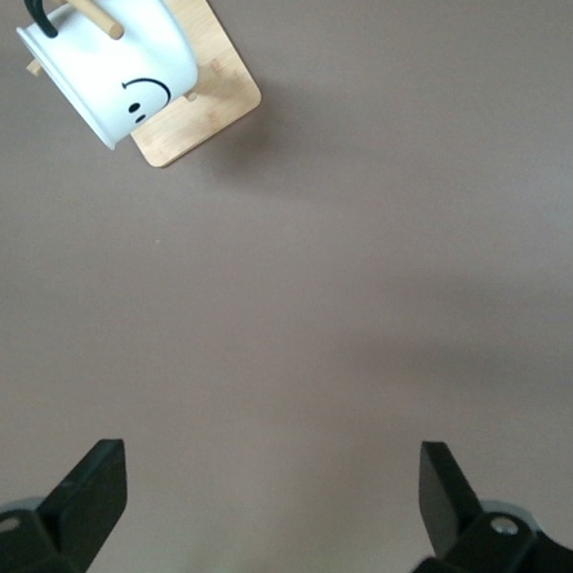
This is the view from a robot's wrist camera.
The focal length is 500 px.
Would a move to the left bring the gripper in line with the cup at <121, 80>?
Yep
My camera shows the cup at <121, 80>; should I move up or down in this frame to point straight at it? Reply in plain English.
Move up in the image.
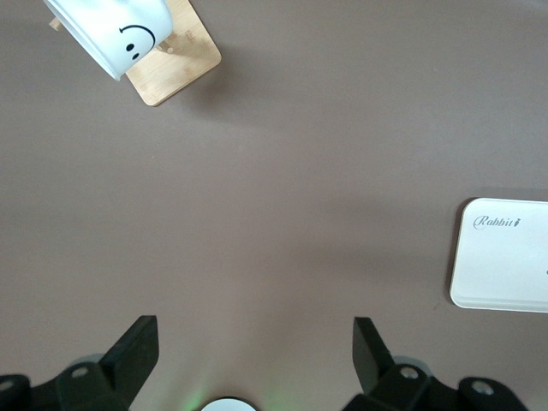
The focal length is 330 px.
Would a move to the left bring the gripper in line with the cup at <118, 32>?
Yep
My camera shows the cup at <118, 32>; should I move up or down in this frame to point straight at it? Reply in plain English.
Move up in the image.
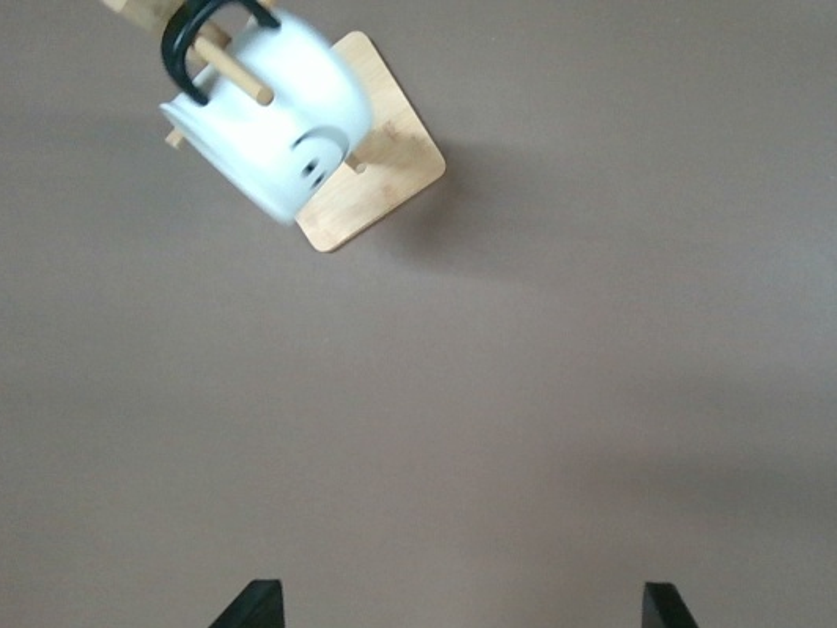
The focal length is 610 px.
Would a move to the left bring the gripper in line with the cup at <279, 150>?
Yep
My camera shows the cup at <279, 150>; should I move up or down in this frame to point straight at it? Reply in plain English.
Move up in the image.
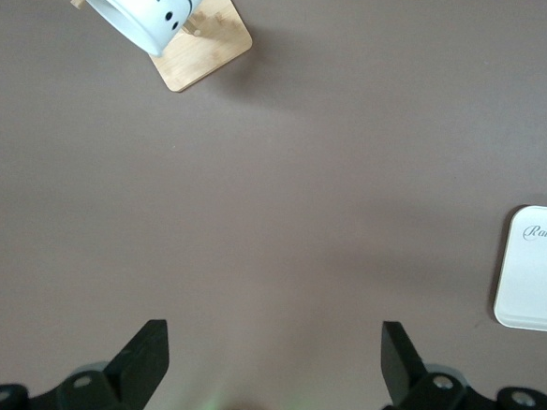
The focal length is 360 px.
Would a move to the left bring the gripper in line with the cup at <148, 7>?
Yep
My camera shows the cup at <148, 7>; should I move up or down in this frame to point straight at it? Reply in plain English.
Move up in the image.
